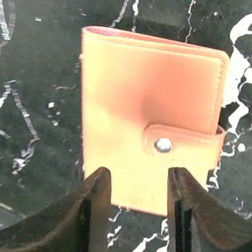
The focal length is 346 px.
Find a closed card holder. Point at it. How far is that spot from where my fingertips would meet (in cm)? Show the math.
Where the fingertips would meet: at (138, 173), depth: about 14.9 cm
Closed card holder: at (150, 131), depth: about 18.2 cm
Forward = object depth - fingertip depth = 18.2 - 14.9 = 3.3 cm
Right of the fingertips: about 0.4 cm
Down from the fingertips: about -1.8 cm
Straight-line distance = sqrt(forward^2 + right^2 + down^2) = sqrt(3.3^2 + 0.4^2 + (-1.8)^2) = 3.8 cm
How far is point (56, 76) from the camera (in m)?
0.207
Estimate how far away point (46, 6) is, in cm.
18.7
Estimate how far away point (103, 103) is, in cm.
18.5
